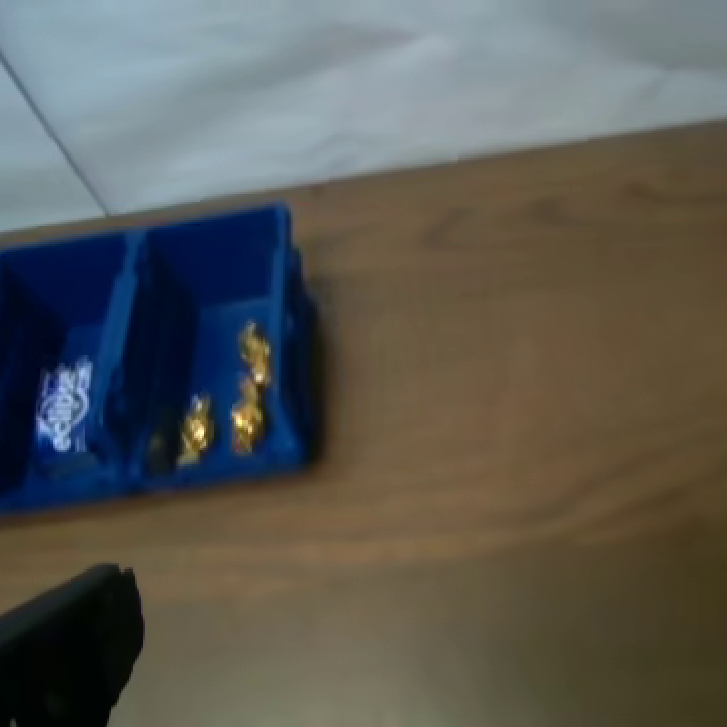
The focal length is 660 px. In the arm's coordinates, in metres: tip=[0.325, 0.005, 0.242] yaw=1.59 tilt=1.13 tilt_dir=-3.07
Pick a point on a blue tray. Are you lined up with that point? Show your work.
Blue tray: at (132, 301)
Spot straight below the gripper: below the image
Gap right in the image ≈ -0.214 m
Gap up in the image ≈ 0.222 m
Image right, in the arm's axes = (cos(yaw), sin(yaw)) = (cos(1.59), sin(1.59)) = (-0.019, 1.000)
Image up, in the arm's axes = (-sin(yaw), cos(yaw)) = (-1.000, -0.019)
Move = gap right × image right + gap up × image up = -0.214 × (-0.019, 1.000) + 0.222 × (-1.000, -0.019) = (-0.218, -0.218) m
New position = tip + move = (0.325, 0.005) + (-0.218, -0.218) = (0.107, -0.213) m
Length of the move = √((-0.218)² + (-0.218)²) = 0.308 m
Lined up (within 0.02 m)? 0.308 ≥ 0.02, so no
